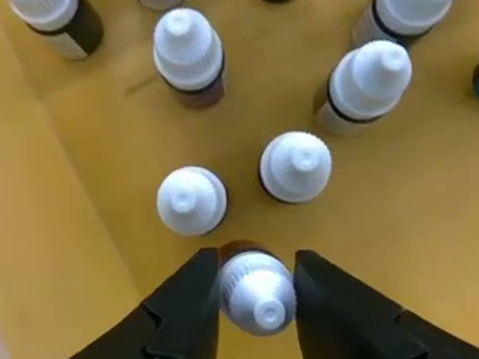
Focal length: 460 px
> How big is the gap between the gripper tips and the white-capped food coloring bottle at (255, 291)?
The separation between the fingertips and the white-capped food coloring bottle at (255, 291) measures 0.013 m.
